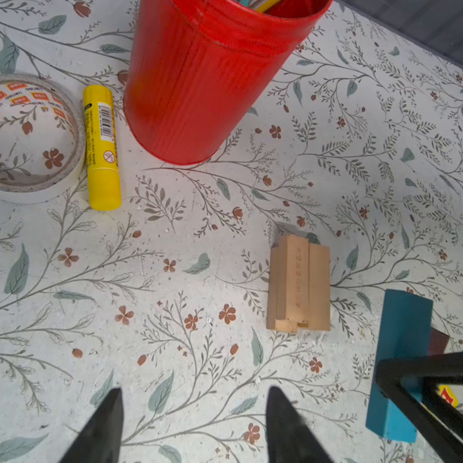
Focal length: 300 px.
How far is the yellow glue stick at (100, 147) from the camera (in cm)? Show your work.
True size ≈ 10.1 cm
Endpoints: (95, 85), (106, 210)
Apparent size = √((106 - 95)² + (210 - 85)²) = 125 px
Depth = focal length × true size / apparent size = 300 × 10.1 / 125 = 24.2 cm
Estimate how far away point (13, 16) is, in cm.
26.5
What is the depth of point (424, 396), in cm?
19.5
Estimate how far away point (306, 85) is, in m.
0.377
